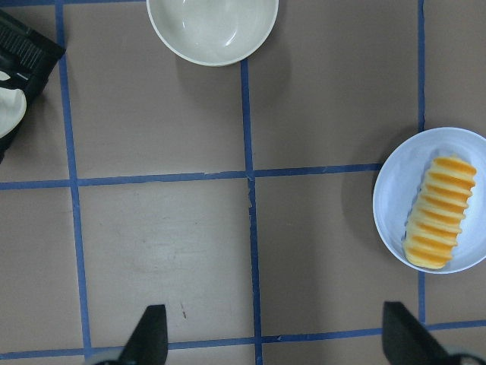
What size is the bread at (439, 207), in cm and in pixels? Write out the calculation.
Physical span: about 15.7 cm
Endpoints: (421, 267), (456, 156)
Span in pixels = sqrt((456 - 421)^2 + (267 - 156)^2) = 116 px
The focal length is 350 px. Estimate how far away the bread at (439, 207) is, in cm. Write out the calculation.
Distance from the camera = focal length * physical span / span in pixels = 350 * 15.7 / 116 = 47.4 cm
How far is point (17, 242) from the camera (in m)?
0.49
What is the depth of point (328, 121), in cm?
48.3
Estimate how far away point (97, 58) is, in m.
0.47
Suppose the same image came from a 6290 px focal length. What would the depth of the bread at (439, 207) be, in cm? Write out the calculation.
Distance from the camera = focal length * physical span / span in pixels = 6290 * 15.7 / 116 = 851.3 cm
